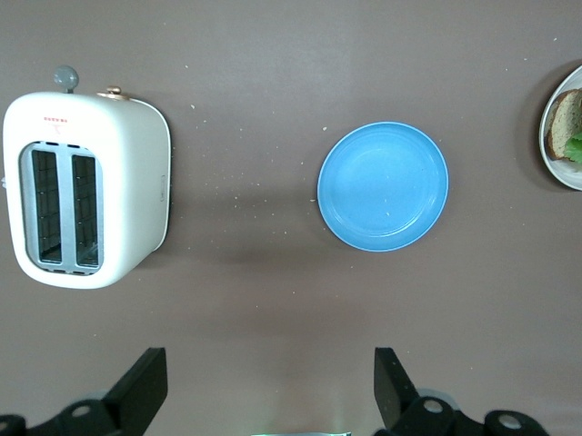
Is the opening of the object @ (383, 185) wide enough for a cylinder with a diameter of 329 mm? no
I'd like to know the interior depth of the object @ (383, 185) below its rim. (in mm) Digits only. 16
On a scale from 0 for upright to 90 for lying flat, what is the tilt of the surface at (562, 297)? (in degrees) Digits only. 90
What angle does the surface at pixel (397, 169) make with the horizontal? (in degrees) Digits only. 3
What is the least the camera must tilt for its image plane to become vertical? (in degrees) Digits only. 75
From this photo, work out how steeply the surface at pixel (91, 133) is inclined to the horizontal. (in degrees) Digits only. 3
